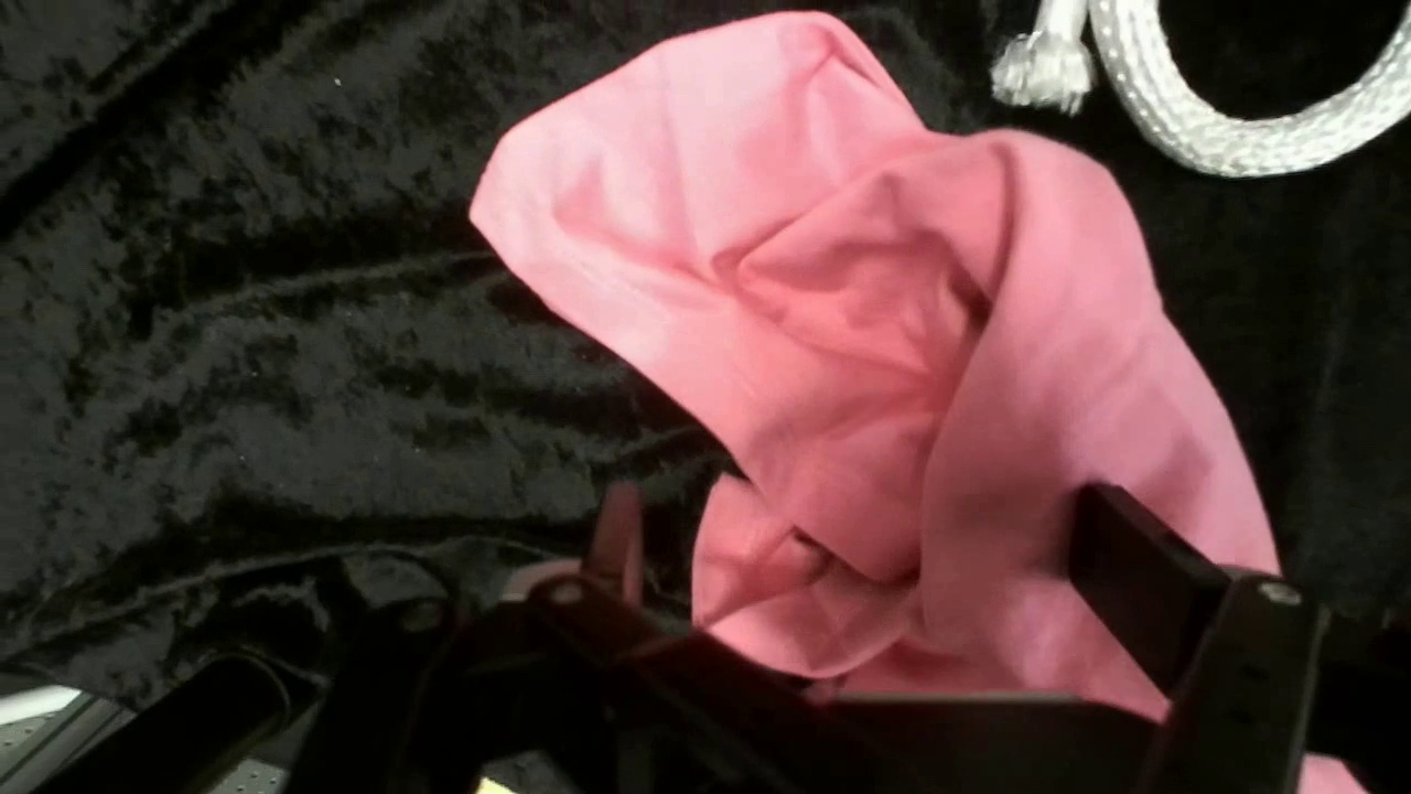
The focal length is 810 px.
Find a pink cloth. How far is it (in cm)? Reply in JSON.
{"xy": [864, 277], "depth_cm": 19.3}
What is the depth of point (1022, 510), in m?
0.163
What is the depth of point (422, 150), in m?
0.229
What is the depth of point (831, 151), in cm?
20.4
